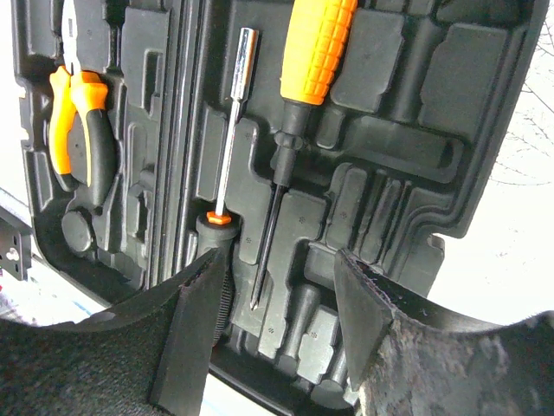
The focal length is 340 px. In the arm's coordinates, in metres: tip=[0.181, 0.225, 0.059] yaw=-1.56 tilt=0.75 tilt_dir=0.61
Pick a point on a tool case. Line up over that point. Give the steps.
Tool case: pixel (404, 134)
Going straight down, the gripper lands at: (305, 234)
Error right in the picture ≈ 0.043 m
Error up in the picture ≈ 0.051 m
Picture right, in the arm's axes = (cos(yaw), sin(yaw)) = (cos(-1.56), sin(-1.56)) = (0.011, -1.000)
Picture up, in the arm's axes = (-sin(yaw), cos(yaw)) = (1.000, 0.011)
Move = error right * picture right + error up * picture up = 0.043 * (0.011, -1.000) + 0.051 * (1.000, 0.011) = (0.051, -0.042) m
Target = tip + move = (0.181, 0.225) + (0.051, -0.042) = (0.232, 0.183) m
Distance to move = sqrt(0.051^2 + (-0.042)^2) = 0.066 m
Lined up already (within 0.02 m)? 0.066 >= 0.02, so no
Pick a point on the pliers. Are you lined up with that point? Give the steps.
Pliers: pixel (80, 90)
Going straight down, the gripper lands at: (305, 234)
Error right in the picture ≈ -0.161 m
Error up in the picture ≈ 0.076 m
Picture right, in the arm's axes = (cos(yaw), sin(yaw)) = (cos(-1.56), sin(-1.56)) = (0.011, -1.000)
Picture up, in the arm's axes = (-sin(yaw), cos(yaw)) = (1.000, 0.011)
Move = error right * picture right + error up * picture up = -0.161 * (0.011, -1.000) + 0.076 * (1.000, 0.011) = (0.074, 0.162) m
Target = tip + move = (0.181, 0.225) + (0.074, 0.162) = (0.255, 0.387) m
Distance to move = sqrt(0.074^2 + 0.162^2) = 0.178 m
Lined up (within 0.02 m)? 0.178 >= 0.02, so no
